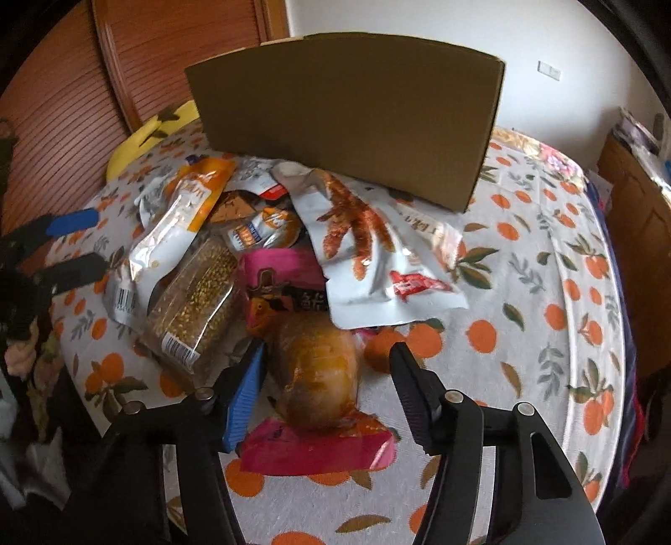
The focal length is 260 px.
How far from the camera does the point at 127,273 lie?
149 millimetres

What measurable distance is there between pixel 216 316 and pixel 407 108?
0.17m

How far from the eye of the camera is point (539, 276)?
0.468 feet

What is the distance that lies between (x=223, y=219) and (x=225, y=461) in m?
0.16

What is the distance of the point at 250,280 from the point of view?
0.12 meters

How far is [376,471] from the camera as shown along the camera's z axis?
0.302 feet

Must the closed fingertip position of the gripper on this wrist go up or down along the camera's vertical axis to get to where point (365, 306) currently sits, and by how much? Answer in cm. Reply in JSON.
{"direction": "up", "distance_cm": 2.4}

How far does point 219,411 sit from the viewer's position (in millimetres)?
67

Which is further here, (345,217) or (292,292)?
(345,217)

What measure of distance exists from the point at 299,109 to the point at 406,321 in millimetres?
180

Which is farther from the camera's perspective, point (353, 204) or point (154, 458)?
point (353, 204)

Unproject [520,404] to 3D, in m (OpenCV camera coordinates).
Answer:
(0.064, 0.042, 0.061)

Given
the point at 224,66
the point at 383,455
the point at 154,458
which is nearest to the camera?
the point at 154,458

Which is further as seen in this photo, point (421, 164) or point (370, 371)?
point (421, 164)

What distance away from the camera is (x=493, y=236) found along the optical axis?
16.6 cm

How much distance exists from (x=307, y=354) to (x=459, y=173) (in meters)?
0.15

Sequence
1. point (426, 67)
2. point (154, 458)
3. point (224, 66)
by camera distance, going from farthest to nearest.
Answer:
point (224, 66), point (426, 67), point (154, 458)

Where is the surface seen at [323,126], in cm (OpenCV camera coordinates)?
(-0.4, -12.0, 18.2)

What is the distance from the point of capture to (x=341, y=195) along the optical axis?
169 mm

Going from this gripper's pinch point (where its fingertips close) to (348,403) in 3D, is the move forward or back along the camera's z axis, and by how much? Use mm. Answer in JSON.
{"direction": "back", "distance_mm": 41}

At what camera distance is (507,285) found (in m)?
0.14

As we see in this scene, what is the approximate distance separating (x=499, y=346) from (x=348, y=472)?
0.10m

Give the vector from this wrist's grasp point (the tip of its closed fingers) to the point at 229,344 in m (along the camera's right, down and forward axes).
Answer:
(-0.057, 0.001, 0.005)

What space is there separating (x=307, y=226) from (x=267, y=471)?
0.12 metres

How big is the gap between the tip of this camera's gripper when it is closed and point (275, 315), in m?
0.03

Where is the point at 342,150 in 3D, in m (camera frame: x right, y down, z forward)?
(0.011, -0.104, 0.195)

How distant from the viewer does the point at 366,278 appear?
114 mm
